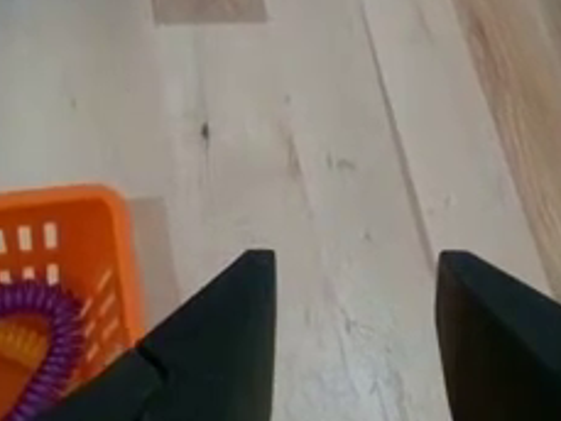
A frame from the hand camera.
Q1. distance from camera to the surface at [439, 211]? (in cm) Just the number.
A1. 31

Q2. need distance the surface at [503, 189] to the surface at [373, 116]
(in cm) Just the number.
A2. 6

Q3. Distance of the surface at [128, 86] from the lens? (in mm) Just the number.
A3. 297

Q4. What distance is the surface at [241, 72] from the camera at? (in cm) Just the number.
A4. 31

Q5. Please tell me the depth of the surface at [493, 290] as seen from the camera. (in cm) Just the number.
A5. 9

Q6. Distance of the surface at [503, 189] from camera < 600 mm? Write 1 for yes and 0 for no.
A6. 1

